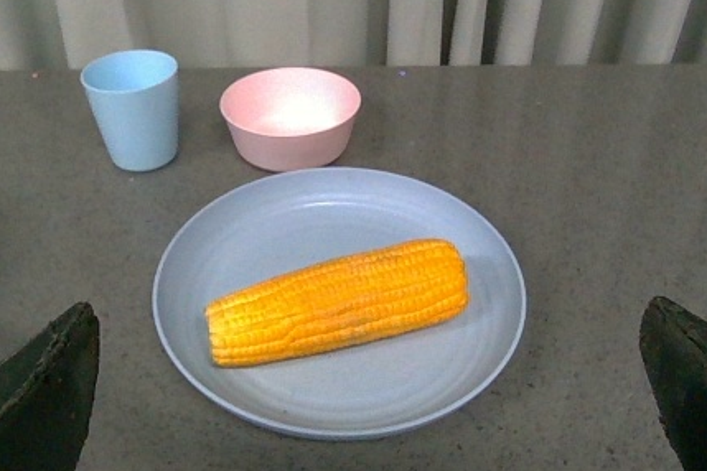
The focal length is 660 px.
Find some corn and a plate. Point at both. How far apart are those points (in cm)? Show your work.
Corn: at (384, 293), depth ≈ 36.9 cm
Plate: at (277, 224), depth ≈ 47.5 cm
Gap in the image plane ≈ 7.2 cm
Depth gap = 47.5 − 36.9 = 10.6 cm
Total distance = √(gap in the image plane² + depth gap²) = √(7.2² + 10.6²) = 12.8 cm
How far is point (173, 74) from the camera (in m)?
0.517
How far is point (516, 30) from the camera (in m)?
0.700
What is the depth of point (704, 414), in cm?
8.5
